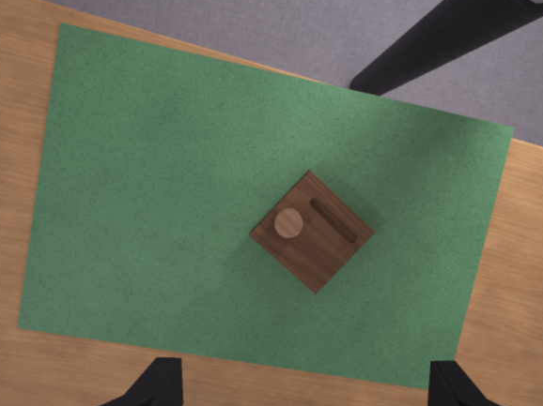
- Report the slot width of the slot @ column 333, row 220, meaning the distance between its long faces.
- about 1.2 cm
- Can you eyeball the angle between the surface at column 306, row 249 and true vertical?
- about 90°
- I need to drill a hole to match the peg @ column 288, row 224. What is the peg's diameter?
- about 3.0 cm
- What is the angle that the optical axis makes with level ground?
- about 82°
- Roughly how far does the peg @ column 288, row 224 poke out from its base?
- about 1.5 cm
